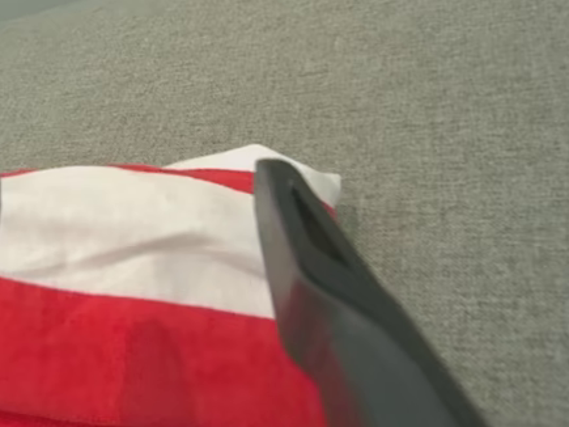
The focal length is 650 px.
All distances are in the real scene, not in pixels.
how far the spot at pixel (x=107, y=152) from the spot at pixel (x=482, y=144)
Around 0.126 m, point to point.
Estimate, in the real 3D scene, the distance from the spot at pixel (x=84, y=142) to the spot at pixel (x=281, y=76).
Somewhere around 0.082 m.
which one is more distant the spot at pixel (x=179, y=81) or the spot at pixel (x=349, y=134)
The spot at pixel (x=179, y=81) is further away.
